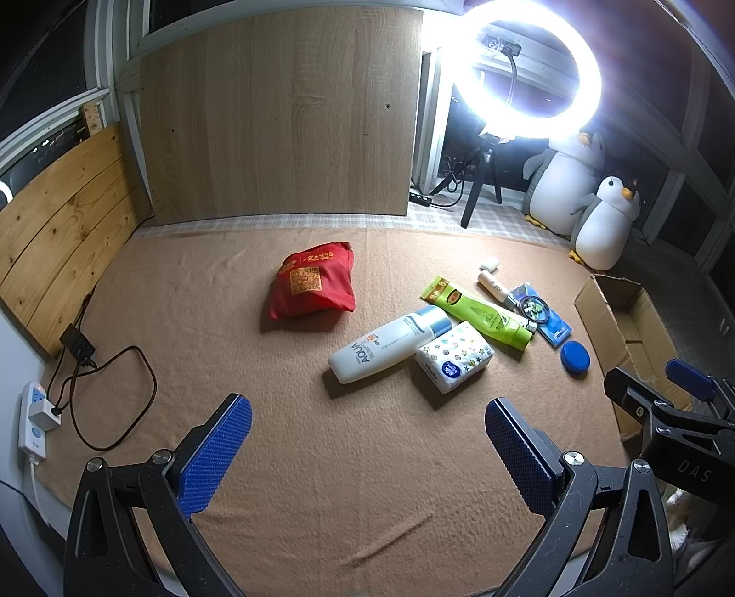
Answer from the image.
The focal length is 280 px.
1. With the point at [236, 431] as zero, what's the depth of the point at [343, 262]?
About 26.6cm
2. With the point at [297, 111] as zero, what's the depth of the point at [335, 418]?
About -11.5cm
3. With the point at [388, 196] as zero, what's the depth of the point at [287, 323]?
About -15.5cm
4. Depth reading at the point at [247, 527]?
About 18.9cm
